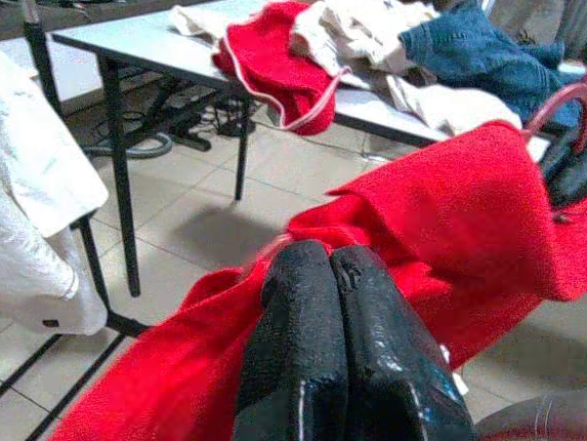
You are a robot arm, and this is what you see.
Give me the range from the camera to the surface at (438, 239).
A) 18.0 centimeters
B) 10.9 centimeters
B) 10.9 centimeters
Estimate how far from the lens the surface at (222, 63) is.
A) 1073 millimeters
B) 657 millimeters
B) 657 millimeters
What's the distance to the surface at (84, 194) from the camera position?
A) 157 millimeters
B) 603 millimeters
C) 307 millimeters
B) 603 millimeters
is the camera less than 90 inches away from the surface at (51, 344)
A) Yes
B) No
A) Yes
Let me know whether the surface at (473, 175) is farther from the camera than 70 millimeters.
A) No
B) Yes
B) Yes
